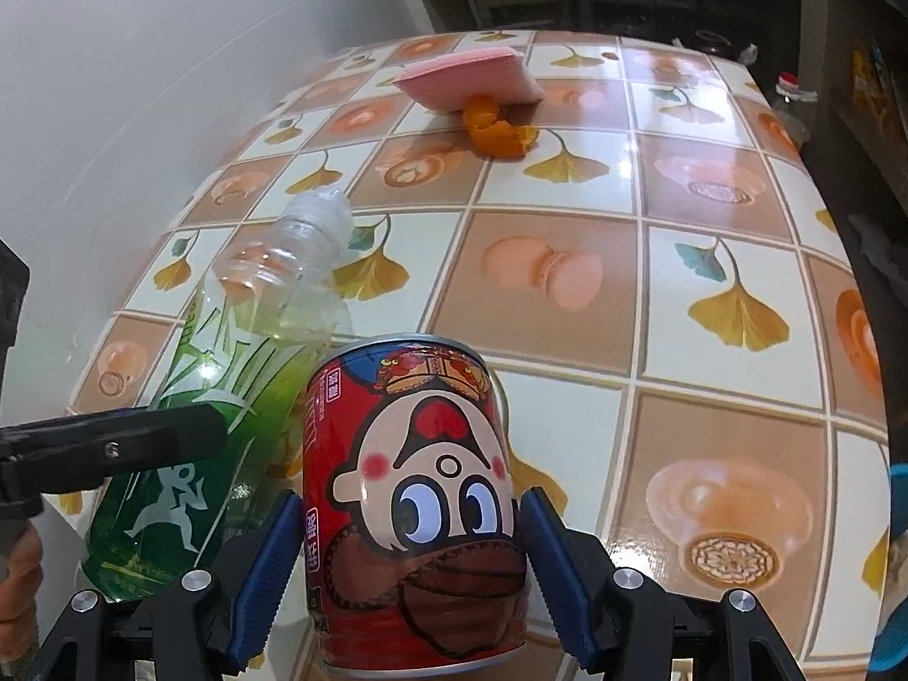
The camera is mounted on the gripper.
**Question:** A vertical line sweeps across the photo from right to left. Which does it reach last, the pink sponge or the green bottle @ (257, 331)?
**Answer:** The green bottle.

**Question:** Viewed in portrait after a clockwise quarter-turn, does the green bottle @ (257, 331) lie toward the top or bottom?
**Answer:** Top.

